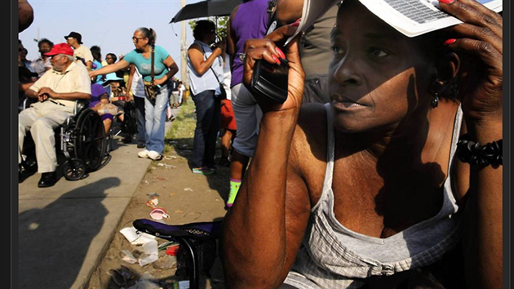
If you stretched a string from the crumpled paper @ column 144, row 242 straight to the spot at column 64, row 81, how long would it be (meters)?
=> 1.48
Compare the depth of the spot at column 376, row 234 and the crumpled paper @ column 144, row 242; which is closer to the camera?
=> spot at column 376, row 234
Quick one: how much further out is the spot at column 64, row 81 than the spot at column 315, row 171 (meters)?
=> 2.06
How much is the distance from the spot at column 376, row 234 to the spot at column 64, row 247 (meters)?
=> 1.45
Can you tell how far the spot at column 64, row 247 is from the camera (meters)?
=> 2.76
